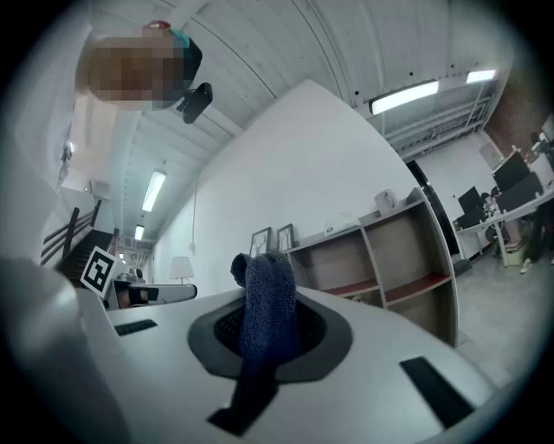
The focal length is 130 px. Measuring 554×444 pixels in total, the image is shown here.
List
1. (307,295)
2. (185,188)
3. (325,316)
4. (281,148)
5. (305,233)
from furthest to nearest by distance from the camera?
1. (185,188)
2. (281,148)
3. (305,233)
4. (307,295)
5. (325,316)

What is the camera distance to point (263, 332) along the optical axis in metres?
0.063

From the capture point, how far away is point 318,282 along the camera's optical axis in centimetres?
57.8

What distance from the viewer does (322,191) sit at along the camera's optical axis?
671mm

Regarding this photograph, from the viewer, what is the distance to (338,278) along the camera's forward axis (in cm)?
53.1

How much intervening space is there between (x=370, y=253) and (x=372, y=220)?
113 millimetres

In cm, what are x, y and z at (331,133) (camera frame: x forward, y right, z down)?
(70.6, 35.2, -55.3)

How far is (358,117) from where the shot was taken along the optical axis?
0.613 m

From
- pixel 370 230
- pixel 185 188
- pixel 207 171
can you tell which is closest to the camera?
pixel 370 230

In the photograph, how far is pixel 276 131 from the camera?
1.033 m

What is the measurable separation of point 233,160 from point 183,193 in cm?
174.1

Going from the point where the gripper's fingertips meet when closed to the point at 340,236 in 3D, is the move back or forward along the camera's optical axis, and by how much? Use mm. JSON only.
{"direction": "forward", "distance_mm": 359}

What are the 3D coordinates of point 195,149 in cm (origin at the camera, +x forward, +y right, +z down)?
(165.2, -122.9, -106.7)

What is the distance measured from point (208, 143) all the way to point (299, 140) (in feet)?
5.018

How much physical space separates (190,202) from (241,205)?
4.547 feet

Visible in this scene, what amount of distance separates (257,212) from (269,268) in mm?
857

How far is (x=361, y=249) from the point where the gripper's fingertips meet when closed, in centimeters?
55.0

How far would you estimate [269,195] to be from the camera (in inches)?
35.18

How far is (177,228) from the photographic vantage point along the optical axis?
206.9 centimetres

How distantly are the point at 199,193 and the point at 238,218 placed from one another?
1135 millimetres

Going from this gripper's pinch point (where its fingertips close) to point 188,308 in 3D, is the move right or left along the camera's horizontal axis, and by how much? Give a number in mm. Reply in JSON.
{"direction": "left", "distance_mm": 45}

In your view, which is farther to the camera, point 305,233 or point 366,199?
point 305,233

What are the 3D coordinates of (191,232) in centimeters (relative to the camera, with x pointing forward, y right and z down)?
(160.0, -115.6, 17.3)

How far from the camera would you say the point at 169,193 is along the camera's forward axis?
221.1 cm

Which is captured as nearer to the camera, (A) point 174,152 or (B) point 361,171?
(B) point 361,171

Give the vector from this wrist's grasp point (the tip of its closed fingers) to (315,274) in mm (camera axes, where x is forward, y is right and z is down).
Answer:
(491, 197, 212)

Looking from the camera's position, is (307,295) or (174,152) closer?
(307,295)
